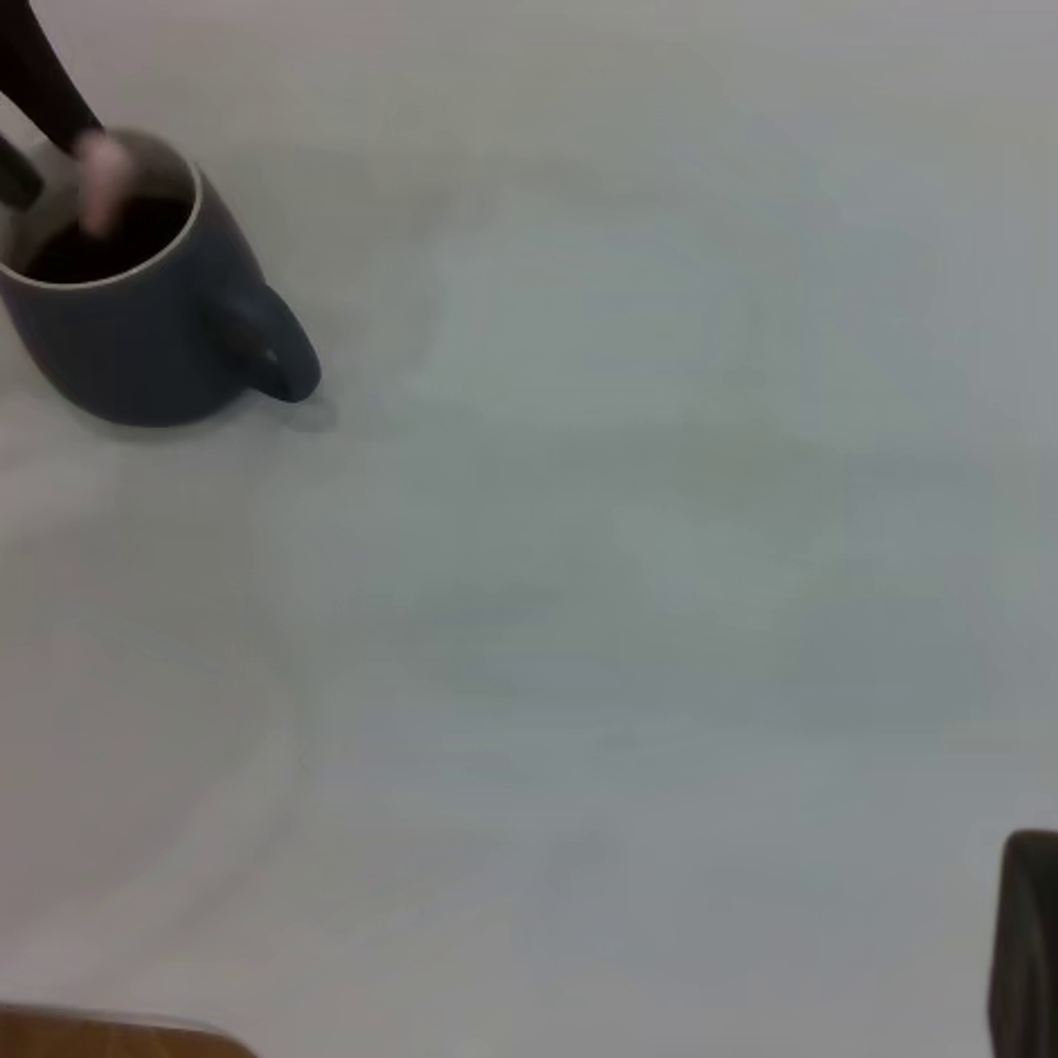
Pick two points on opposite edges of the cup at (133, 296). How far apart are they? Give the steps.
True span ≈ 9.4 cm
Edges: (35, 358), (239, 231)
Apparent span = sqrt((239 - 35)^2 + (358 - 231)^2) = 240 px
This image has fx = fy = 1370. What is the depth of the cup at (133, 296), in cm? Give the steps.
Depth = focal length * true span / apparent span = 1370 * 9.4 / 240 = 53.7 cm
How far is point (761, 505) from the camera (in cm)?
56.1
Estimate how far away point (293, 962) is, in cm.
47.0
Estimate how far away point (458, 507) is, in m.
0.559
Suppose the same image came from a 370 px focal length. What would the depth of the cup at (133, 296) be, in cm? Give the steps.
Depth = focal length * true span / apparent span = 370 * 9.4 / 240 = 14.5 cm
